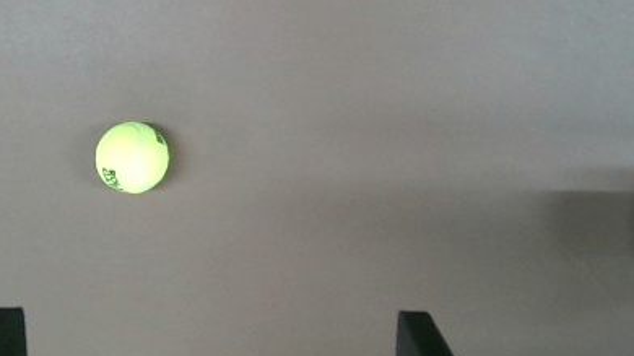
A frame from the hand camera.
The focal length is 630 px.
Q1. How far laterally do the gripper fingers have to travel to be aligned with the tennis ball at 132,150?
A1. 9.9 centimeters left or so.

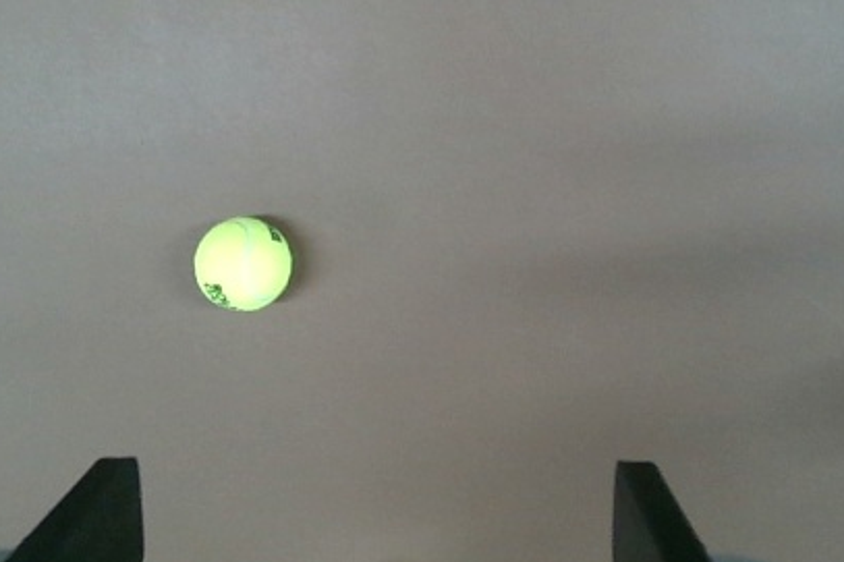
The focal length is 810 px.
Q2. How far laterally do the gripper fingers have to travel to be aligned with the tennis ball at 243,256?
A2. 11.9 centimeters left or so.

